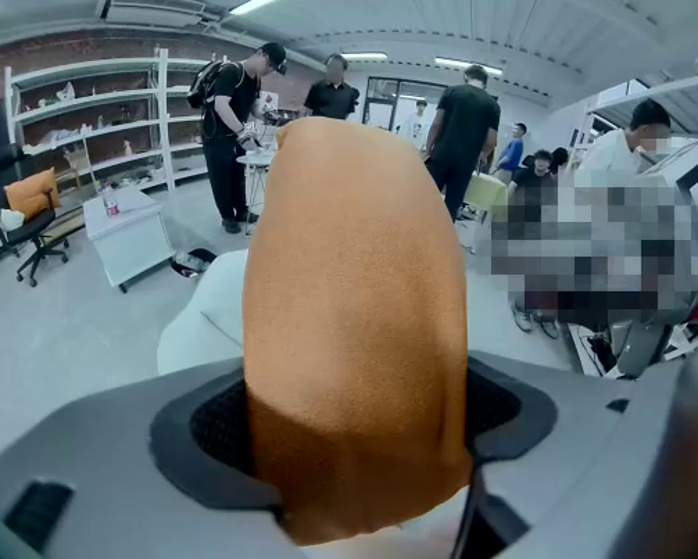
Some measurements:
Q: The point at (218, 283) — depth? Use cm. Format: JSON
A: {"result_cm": 50.7}
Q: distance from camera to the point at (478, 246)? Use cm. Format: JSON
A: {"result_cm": 188.7}
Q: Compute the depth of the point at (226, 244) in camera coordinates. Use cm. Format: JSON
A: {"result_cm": 156.5}
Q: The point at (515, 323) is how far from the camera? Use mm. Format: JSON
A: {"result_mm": 1242}
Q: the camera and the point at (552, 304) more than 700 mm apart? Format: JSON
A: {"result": true}
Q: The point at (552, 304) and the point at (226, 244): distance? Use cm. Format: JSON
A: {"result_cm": 253.3}
